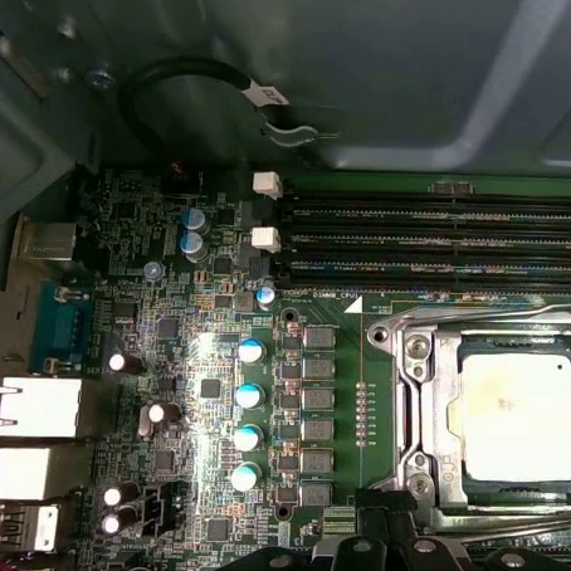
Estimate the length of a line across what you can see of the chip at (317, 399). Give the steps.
Real size ≈ 1.0 cm
Edge pixels: (302, 399), (333, 399)
Apparent size = 333 - 302 = 31 px
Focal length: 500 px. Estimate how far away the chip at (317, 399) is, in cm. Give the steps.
Depth = focal length * real size / apparent size = 500 * 1.0 / 31 = 16.1 cm
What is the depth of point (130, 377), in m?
0.172
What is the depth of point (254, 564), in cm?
10.0
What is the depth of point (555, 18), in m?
0.118
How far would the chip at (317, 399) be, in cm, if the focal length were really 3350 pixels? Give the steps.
Depth = focal length * real size / apparent size = 3350 * 1.0 / 31 = 108.1 cm
